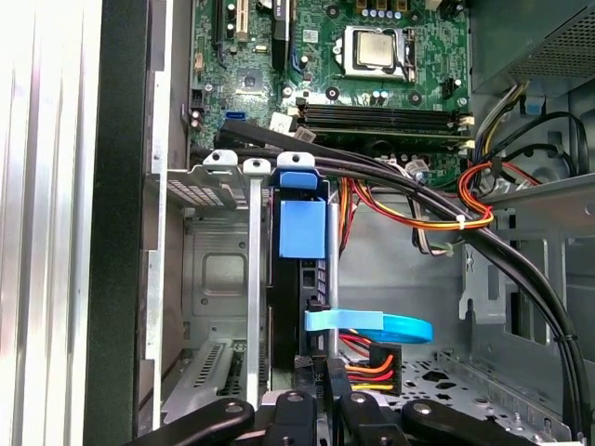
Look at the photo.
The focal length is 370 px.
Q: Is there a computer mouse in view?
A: No, there isn't.
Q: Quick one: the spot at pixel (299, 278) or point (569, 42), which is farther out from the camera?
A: point (569, 42)
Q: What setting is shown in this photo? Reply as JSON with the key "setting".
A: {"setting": "inside an open computer case"}
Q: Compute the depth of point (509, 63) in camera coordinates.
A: 29.0 cm
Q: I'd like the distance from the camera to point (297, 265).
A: 17.1 cm
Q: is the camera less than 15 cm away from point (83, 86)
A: no
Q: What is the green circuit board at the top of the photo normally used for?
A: Connecting a computer's parts
